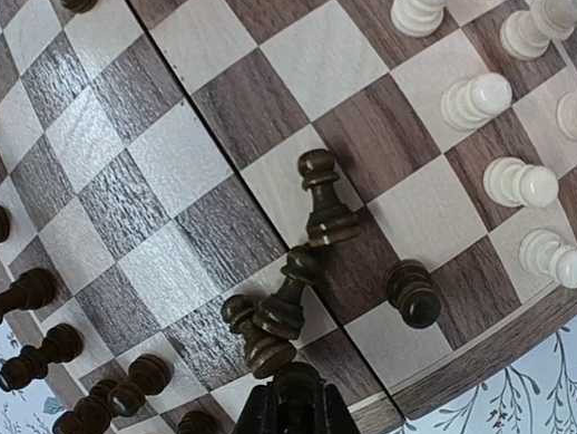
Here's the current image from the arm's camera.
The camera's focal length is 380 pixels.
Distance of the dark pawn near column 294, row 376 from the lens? 3.9 inches.
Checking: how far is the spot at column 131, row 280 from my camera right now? 5.2 inches.
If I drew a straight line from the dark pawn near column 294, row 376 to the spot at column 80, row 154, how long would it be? 4.3 inches.
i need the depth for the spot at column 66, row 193 5.2 inches.
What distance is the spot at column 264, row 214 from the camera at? 4.8 inches.
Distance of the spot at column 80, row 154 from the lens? 5.0 inches.
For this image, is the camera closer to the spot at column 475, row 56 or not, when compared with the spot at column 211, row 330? Yes.
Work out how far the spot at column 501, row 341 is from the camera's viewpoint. 4.6 inches.
